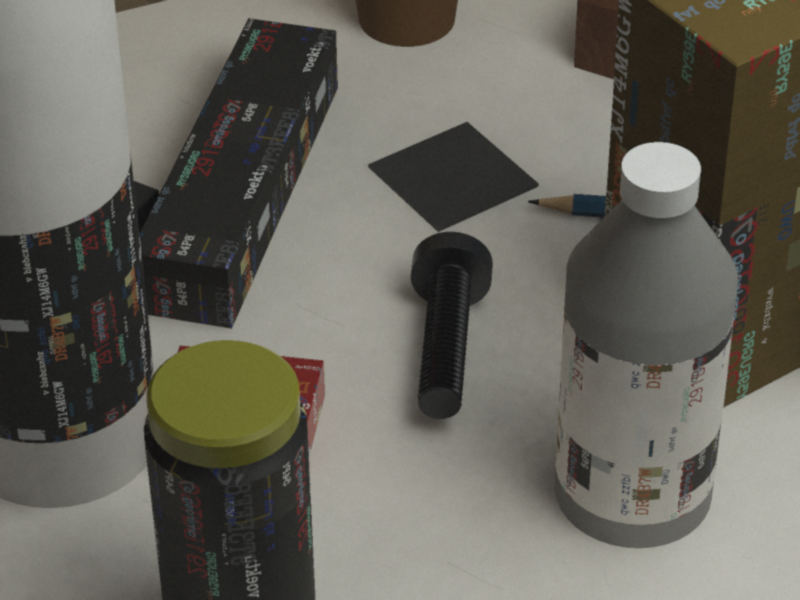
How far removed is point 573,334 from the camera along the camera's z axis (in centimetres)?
94.1

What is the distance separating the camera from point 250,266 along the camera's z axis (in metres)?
1.114

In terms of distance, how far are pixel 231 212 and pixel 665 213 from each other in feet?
0.896

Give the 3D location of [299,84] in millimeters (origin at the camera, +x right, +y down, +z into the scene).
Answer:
(-50, -108, 1176)

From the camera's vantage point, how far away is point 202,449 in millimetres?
857

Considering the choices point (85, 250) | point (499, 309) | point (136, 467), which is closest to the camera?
point (85, 250)

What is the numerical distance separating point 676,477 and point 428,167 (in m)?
0.274

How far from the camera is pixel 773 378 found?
1.069 m

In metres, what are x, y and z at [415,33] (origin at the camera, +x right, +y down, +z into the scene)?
(0.008, -0.142, 1.257)

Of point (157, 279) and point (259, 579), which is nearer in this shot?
point (259, 579)

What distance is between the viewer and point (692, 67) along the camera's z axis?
94.6 cm

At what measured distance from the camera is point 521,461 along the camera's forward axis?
1.035 metres

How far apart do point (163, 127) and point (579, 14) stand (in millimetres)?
224

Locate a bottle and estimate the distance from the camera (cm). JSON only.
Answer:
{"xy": [644, 359], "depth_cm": 92.3}

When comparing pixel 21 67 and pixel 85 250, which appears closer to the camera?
pixel 21 67

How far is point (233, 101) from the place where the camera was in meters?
1.166

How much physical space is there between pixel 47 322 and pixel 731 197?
11.16 inches

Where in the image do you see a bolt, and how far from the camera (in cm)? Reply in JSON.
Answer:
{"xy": [449, 297], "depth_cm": 107.4}

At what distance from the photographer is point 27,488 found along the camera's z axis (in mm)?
1009
